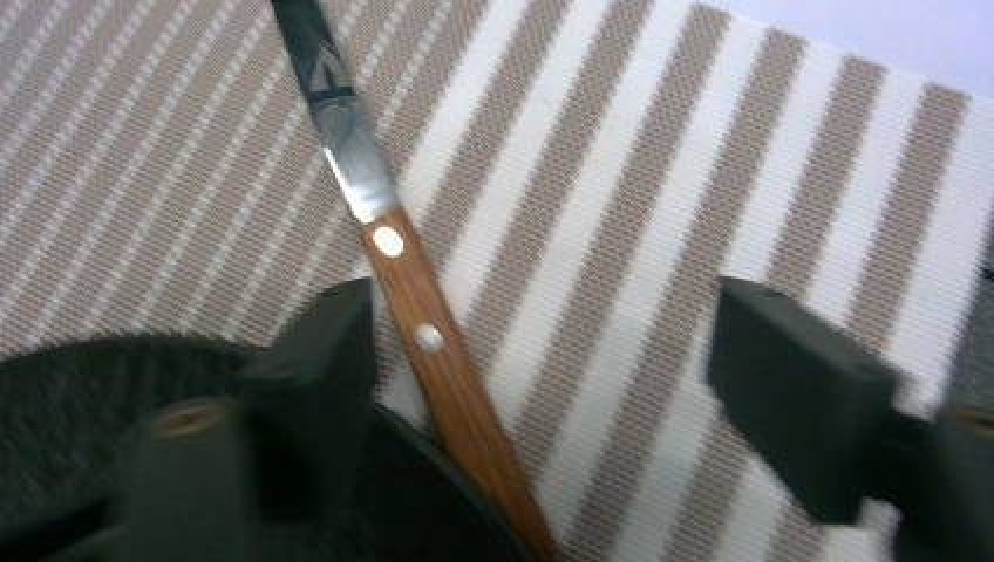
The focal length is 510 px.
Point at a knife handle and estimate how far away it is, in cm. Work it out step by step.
Location: (477, 446)
Opposite edges: (376, 218), (516, 530)
Size in pixels = √((516 - 376)² + (530 - 218)²) = 342 px
Physical size ≈ 8.7 cm
Depth = focal length · physical size / size in pixels = 510 · 8.7 / 342 = 13.0 cm
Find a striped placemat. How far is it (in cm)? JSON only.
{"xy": [641, 146], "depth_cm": 14.3}
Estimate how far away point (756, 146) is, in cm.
14.1
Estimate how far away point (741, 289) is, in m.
0.09
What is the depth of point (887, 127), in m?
0.14
